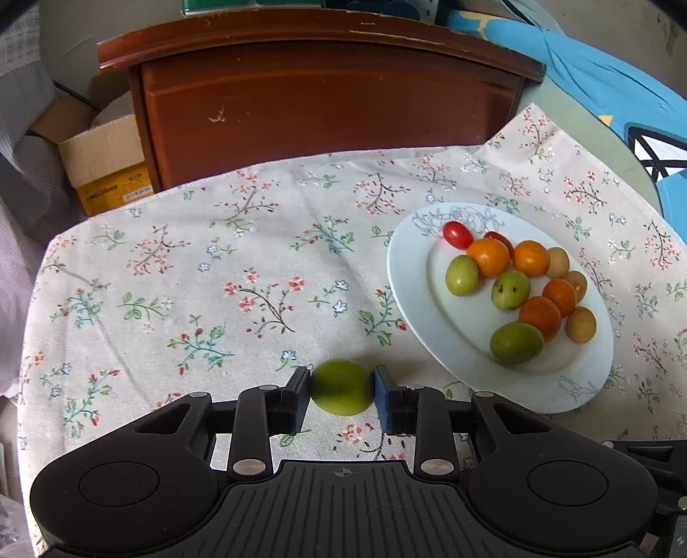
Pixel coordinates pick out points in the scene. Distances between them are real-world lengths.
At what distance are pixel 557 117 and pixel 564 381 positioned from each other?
0.346 m

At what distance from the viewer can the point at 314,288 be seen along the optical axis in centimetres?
21.6

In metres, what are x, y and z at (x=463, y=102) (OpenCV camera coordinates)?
(0.143, -0.233, 0.316)

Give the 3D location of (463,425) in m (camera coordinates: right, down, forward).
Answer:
(0.038, 0.042, 0.093)

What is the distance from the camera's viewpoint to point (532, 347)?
0.172 metres

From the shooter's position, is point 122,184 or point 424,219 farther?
point 122,184

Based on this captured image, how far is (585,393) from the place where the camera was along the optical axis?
16.3 cm

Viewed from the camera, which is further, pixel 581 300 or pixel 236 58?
pixel 581 300

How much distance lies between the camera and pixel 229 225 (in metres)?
0.246

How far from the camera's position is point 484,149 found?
1.233ft

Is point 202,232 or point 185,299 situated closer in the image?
point 185,299

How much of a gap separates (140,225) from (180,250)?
60 millimetres

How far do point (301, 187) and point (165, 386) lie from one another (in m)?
0.203

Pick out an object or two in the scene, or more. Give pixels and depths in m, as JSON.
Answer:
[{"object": "floral cloth", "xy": [241, 275], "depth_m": 0.220}, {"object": "green fruit", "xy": [341, 387], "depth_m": 0.140}, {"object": "white plate", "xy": [412, 275], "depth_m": 0.215}, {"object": "cardboard box", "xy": [103, 163], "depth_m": 0.300}, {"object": "wooden cabinet", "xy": [326, 103], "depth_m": 0.268}]

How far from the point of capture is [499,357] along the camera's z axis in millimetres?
178

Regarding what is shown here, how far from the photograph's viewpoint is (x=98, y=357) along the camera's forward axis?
0.532 ft

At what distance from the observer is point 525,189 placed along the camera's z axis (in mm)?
349

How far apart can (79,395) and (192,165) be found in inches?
8.73
